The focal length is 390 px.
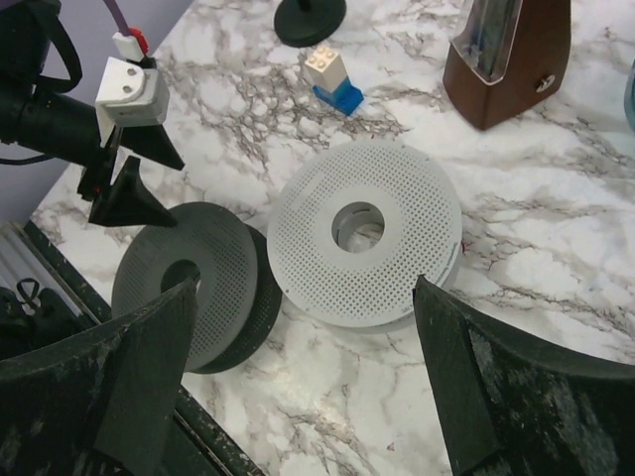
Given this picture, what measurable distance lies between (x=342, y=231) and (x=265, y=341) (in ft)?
0.52

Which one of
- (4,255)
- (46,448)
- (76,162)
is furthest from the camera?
(4,255)

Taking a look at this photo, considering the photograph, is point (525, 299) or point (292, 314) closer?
point (525, 299)

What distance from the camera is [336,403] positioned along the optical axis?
40.9cm

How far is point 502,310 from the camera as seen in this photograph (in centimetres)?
38.3

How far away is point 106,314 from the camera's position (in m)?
0.56

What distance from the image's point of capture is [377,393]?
0.40 metres

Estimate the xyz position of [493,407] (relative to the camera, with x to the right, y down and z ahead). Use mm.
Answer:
(37, 36, 83)

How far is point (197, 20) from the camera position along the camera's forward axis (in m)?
0.69

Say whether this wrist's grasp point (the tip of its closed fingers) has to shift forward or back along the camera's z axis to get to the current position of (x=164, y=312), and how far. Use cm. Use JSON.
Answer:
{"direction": "back", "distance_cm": 3.1}

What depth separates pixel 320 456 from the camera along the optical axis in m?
0.40

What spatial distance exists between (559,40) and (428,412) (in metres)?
0.38

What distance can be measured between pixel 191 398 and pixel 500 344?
46.0 cm

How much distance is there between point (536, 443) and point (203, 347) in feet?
1.25

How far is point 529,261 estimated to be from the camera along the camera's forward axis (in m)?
0.39

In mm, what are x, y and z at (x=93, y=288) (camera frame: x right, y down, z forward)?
(-338, 71, 576)

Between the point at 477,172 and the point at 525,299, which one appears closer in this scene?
the point at 525,299

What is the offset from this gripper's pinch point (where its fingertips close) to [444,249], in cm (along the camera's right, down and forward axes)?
(11.9, -1.1, 20.7)

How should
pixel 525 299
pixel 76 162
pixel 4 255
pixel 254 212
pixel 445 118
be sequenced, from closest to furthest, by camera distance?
pixel 76 162 < pixel 525 299 < pixel 445 118 < pixel 254 212 < pixel 4 255

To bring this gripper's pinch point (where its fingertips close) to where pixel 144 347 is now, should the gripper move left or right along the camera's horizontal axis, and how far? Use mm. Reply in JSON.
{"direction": "left", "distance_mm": 41}

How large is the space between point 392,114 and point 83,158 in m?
0.35

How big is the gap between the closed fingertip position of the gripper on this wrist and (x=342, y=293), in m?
0.23

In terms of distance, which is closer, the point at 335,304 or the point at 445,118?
the point at 335,304

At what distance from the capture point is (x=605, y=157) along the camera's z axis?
1.297ft

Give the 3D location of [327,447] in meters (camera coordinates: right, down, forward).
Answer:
(0.008, 0.214, 0.398)

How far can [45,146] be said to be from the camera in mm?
335

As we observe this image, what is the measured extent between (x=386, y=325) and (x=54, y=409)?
354mm
